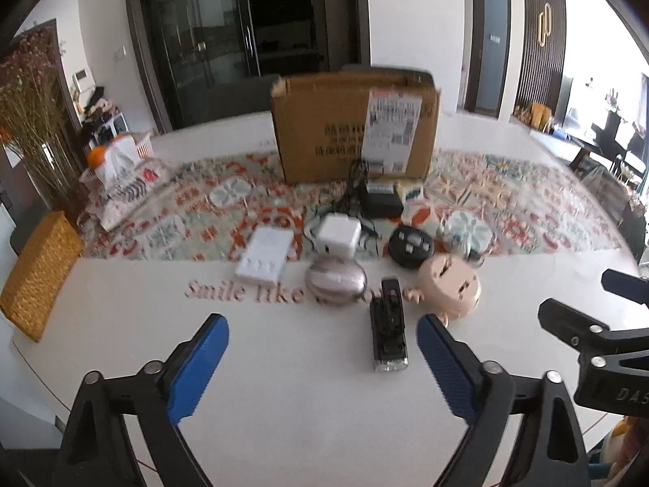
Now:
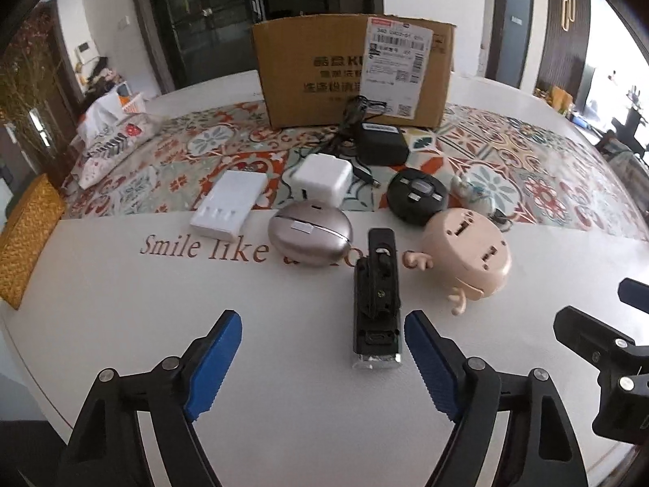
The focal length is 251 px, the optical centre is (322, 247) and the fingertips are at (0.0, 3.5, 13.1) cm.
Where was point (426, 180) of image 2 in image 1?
[417, 233]
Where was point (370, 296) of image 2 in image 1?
[386, 321]
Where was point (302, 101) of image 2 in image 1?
[314, 162]
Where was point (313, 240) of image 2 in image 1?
[340, 286]
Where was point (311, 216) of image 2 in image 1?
[337, 269]
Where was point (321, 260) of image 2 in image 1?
[345, 299]
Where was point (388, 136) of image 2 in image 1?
[386, 198]
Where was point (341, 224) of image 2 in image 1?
[358, 273]
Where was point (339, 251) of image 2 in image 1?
[359, 293]
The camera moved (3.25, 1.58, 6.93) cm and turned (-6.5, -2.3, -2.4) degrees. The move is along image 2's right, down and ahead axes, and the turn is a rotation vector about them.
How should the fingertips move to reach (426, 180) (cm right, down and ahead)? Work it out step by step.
Match in image 1: (417, 233)
Lens distortion: too large to triangulate
Estimated depth ≈ 19.5 cm
Right of the camera ≈ 8.9 cm
Down from the camera ≈ -5.7 cm
Offset = (right, down, depth) − fingertips = (8.9, -5.7, 19.5) − (0.0, 3.5, 13.1) = (8.9, -9.2, 6.4) cm
Between the fingers? no
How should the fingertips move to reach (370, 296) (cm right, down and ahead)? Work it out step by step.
Match in image 1: (386, 321)
Lens distortion: too large to triangulate
Estimated depth ≈ 13.7 cm
Right of the camera = (x − centre x) × depth ÷ focal length = (370 − 322) × 13.7 ÷ 251 = 2.6 cm
Down from the camera = (y − centre y) × depth ÷ focal length = (296 − 247) × 13.7 ÷ 251 = 2.7 cm
Offset = (right, down, depth) − fingertips = (2.6, 2.7, 13.7) − (0.0, 3.5, 13.1) = (2.6, -0.8, 0.6) cm
Between the fingers? maybe
